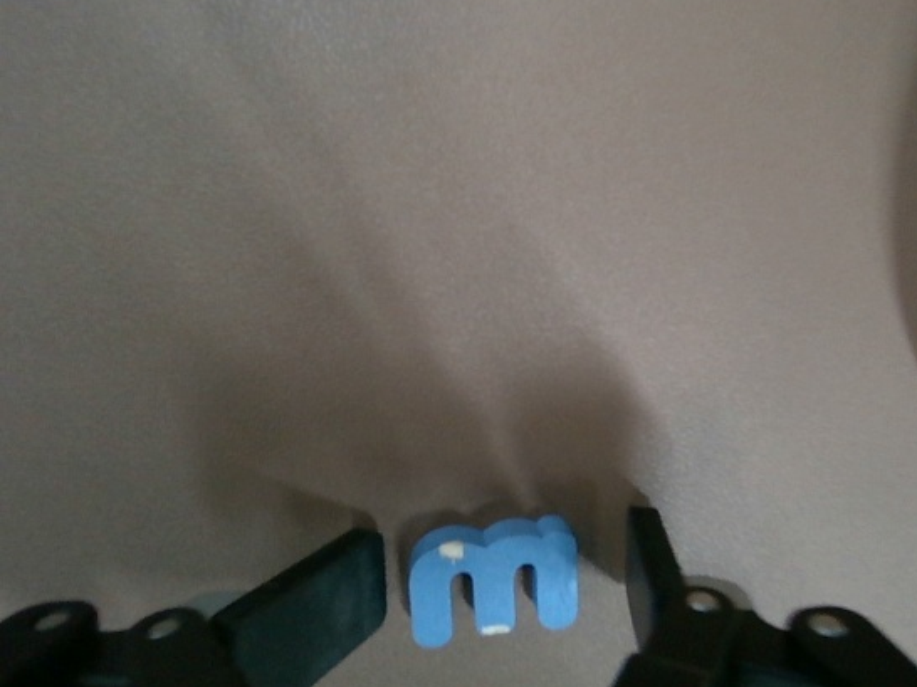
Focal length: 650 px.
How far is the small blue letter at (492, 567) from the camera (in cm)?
14.2
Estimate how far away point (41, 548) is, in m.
0.126
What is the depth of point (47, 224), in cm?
11.7
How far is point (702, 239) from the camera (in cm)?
14.3
